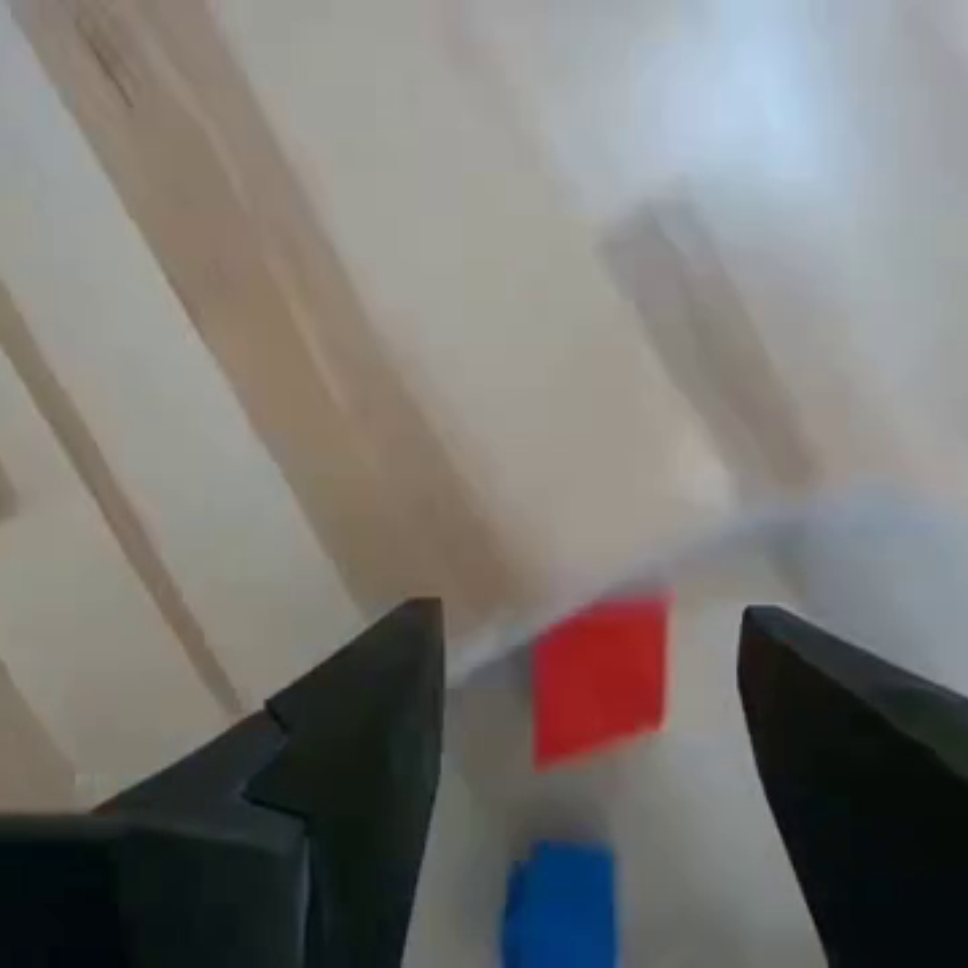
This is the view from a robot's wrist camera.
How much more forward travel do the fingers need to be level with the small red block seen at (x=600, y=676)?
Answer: About 3.1 inches.
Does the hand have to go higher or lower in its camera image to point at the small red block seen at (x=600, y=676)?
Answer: Down.
